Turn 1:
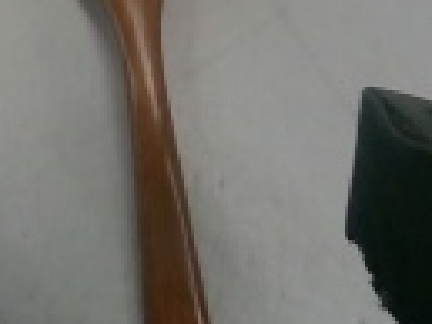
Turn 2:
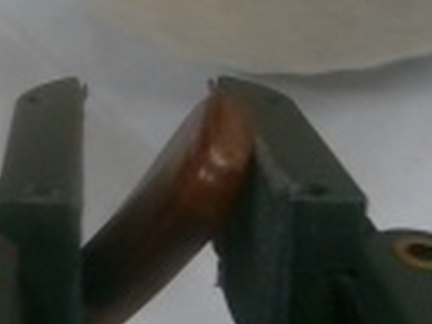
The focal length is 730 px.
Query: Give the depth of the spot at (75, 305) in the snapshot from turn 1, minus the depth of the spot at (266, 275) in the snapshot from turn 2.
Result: 0.081 m.
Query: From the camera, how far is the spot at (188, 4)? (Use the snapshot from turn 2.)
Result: 0.151 m.
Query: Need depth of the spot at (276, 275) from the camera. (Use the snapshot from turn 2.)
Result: 0.080 m.
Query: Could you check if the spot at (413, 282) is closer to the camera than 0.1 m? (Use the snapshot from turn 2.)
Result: Yes.
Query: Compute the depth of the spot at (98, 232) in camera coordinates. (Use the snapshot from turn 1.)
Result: 0.165 m.
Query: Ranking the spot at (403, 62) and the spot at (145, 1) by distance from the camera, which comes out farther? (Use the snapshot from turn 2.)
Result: The spot at (403, 62).
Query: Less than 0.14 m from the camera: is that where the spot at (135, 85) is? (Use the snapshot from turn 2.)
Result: No.
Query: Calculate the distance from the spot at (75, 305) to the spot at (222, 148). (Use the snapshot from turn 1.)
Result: 0.049 m.
